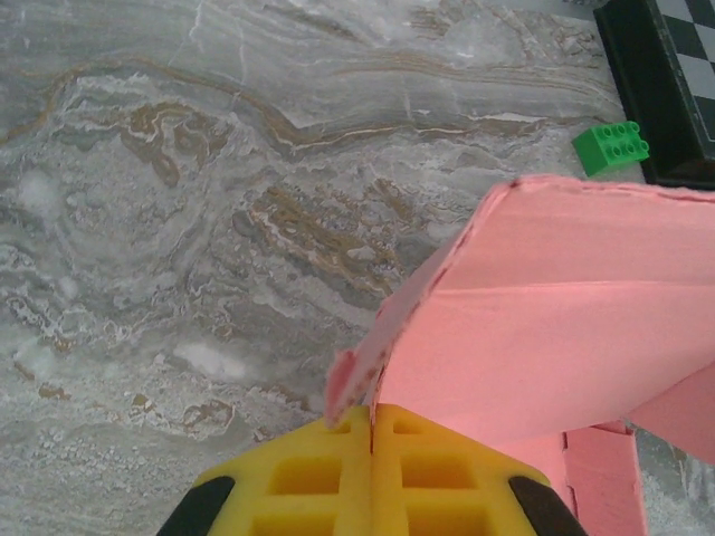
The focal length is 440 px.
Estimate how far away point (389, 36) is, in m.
0.304
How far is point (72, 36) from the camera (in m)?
0.228
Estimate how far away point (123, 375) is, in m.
0.191
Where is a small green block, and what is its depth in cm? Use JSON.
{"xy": [607, 147], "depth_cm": 31.7}
